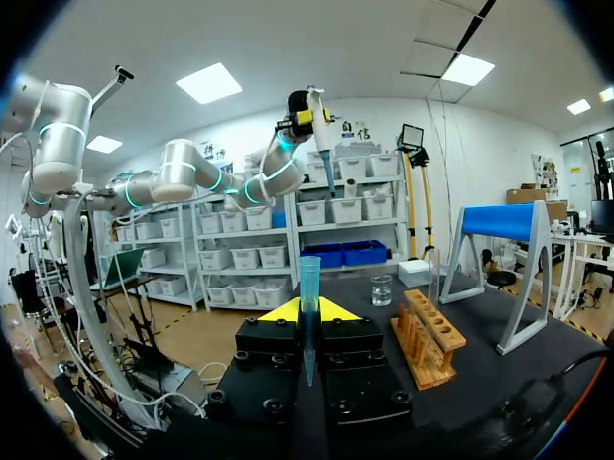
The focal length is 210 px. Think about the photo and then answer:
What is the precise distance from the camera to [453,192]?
2294 mm

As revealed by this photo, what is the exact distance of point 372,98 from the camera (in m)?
2.368

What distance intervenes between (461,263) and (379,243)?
1395 mm

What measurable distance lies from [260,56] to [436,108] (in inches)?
97.67

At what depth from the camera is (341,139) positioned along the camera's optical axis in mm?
2465

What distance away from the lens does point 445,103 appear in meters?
2.209

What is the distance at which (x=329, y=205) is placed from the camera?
2.147 metres

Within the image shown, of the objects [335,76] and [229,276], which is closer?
[335,76]

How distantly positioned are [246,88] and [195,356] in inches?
111.57

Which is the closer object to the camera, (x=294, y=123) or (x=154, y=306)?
(x=294, y=123)

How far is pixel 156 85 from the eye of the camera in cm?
144.0

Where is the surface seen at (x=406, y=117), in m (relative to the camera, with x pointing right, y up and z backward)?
(1.348, 1.528, -2.323)

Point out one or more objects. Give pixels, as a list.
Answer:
- rack [428, 334]

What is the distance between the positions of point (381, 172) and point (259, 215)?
129.5 centimetres

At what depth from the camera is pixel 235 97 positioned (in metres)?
2.158

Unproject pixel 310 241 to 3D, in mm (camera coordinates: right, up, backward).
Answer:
(49, -141, -2602)

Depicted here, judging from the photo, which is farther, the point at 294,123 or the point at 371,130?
the point at 371,130

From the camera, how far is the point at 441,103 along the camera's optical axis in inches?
87.28
